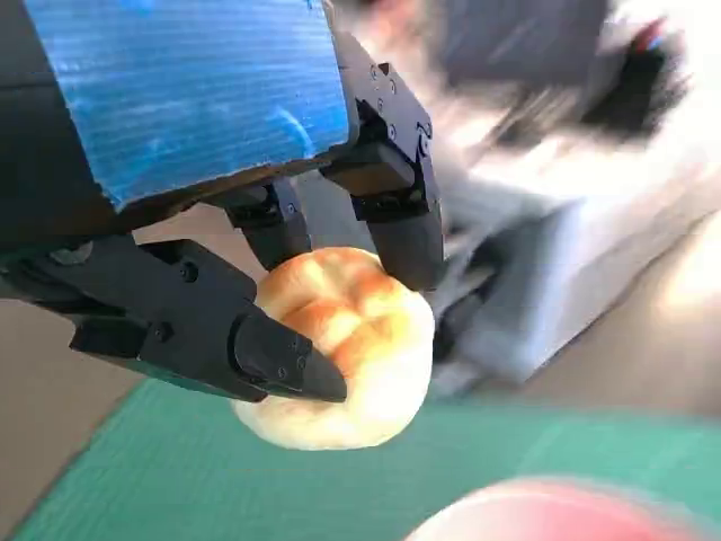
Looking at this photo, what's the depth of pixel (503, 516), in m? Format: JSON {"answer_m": 0.220}
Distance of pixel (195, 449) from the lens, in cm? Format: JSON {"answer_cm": 34.8}
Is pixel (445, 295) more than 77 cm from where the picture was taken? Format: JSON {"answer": true}
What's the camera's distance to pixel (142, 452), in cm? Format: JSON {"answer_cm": 34.4}
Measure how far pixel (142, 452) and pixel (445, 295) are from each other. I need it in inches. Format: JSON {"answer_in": 36.0}
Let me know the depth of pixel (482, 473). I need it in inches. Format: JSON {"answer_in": 13.5}
